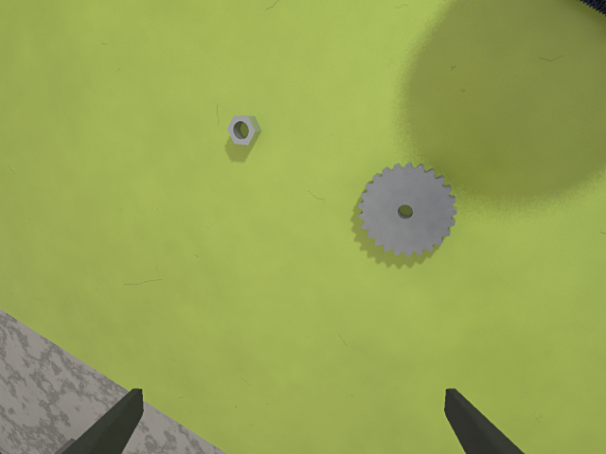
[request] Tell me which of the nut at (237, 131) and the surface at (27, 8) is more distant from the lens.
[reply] Comparing the nut at (237, 131) with the surface at (27, 8), the object at greater depth is the surface at (27, 8).
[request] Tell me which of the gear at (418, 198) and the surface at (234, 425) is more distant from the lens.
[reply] Comparing the gear at (418, 198) with the surface at (234, 425), the object at greater depth is the surface at (234, 425).
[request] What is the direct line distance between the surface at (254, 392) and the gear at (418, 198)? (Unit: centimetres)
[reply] The segment joining the surface at (254, 392) and the gear at (418, 198) has a length of 19.8 cm.
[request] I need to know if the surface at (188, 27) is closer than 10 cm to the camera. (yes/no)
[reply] No.
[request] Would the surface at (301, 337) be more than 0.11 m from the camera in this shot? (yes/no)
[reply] Yes.
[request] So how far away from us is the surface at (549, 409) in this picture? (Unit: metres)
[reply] From the lens, the surface at (549, 409) is about 0.209 m away.
